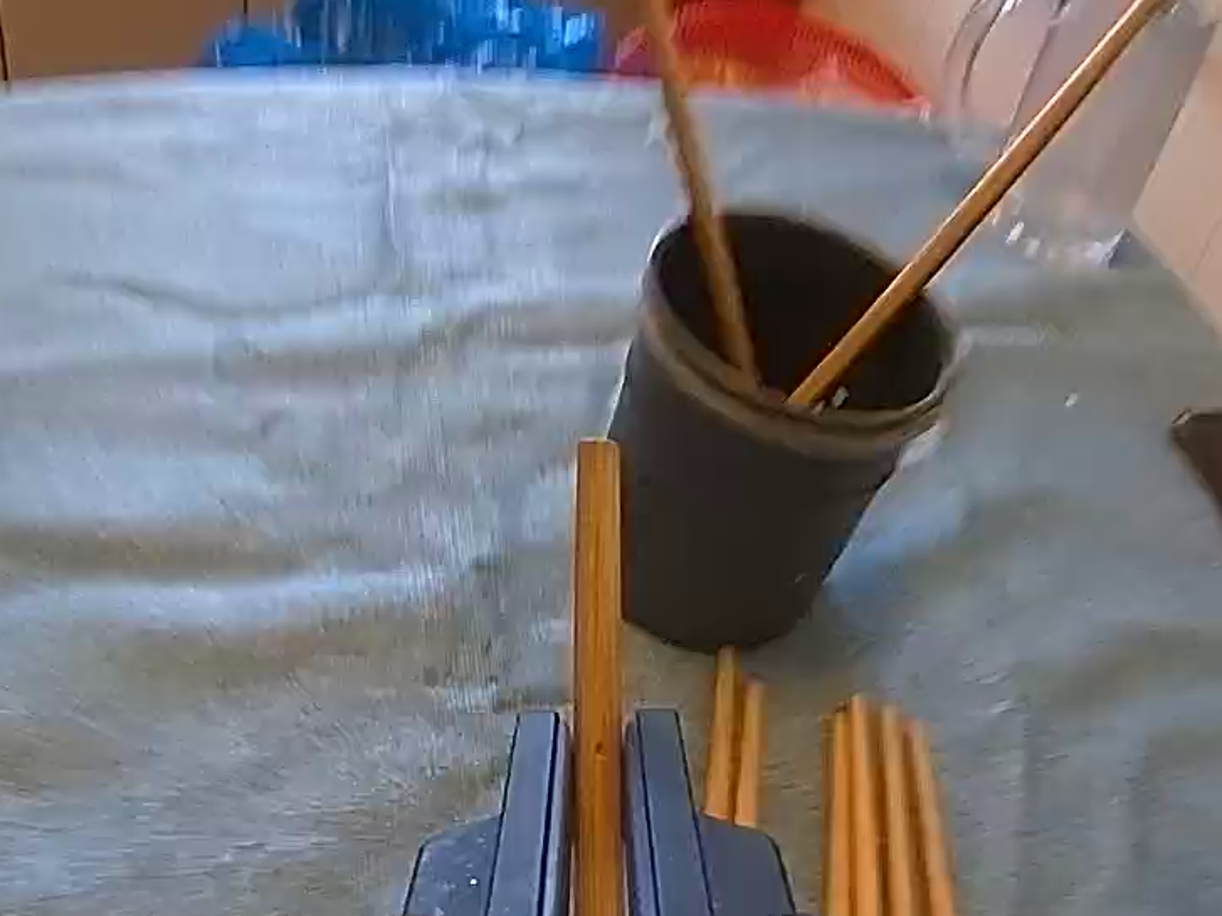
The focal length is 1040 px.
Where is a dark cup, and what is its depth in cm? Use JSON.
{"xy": [752, 488], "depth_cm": 24.6}
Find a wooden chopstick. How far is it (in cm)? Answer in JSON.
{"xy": [602, 488], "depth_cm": 14.3}
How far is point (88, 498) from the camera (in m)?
0.296
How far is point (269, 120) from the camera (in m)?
0.465
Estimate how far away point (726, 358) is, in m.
0.280
